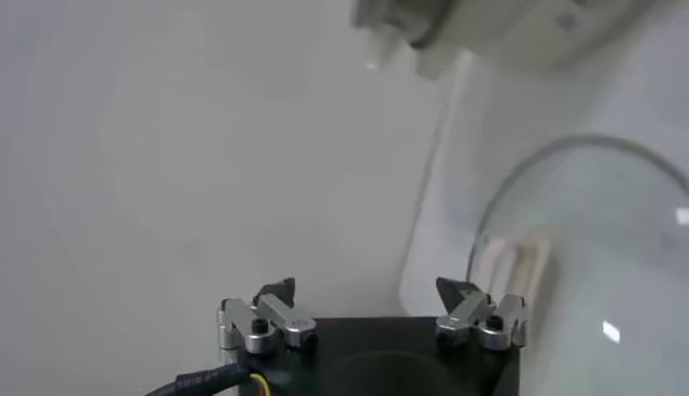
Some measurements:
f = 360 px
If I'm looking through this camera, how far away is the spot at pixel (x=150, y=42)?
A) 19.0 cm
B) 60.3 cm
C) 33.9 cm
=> B) 60.3 cm
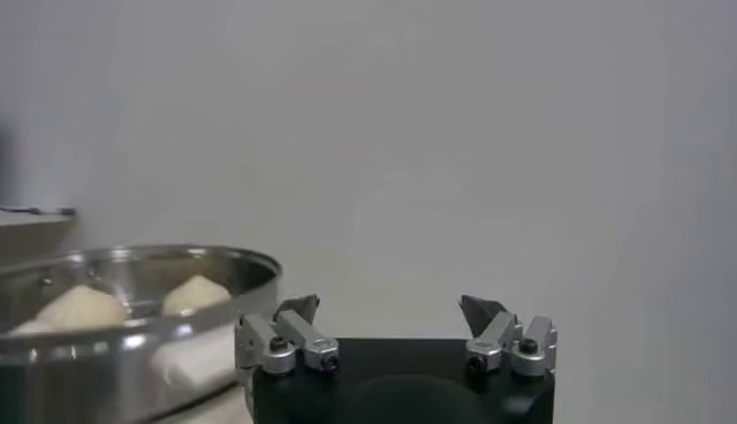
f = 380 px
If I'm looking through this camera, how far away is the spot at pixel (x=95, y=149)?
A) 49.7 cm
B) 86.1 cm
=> B) 86.1 cm
